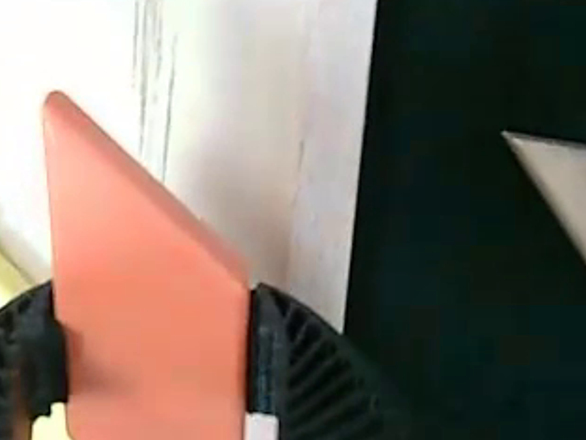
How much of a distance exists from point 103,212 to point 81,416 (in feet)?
0.109

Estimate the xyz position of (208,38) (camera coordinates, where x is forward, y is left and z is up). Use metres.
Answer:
(0.130, 0.013, 0.028)

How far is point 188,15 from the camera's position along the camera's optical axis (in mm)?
129

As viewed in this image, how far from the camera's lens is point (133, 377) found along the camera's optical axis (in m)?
0.117

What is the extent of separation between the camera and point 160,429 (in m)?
0.120

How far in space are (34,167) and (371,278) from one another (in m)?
0.059

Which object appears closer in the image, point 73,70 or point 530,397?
point 73,70

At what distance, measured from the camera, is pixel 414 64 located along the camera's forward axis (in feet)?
0.434

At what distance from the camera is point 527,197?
0.458 ft

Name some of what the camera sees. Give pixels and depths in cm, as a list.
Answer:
- orange parallelogram [143, 270]: 11.0 cm
- square wooden tray [347, 68]: 13.1 cm

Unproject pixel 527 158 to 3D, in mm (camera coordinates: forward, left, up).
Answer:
(134, -35, 9)

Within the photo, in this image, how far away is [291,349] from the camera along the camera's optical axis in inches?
4.39

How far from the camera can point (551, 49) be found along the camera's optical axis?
13.2 centimetres

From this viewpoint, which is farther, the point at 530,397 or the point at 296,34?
the point at 530,397

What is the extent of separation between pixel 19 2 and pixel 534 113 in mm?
81

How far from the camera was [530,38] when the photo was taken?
0.131m
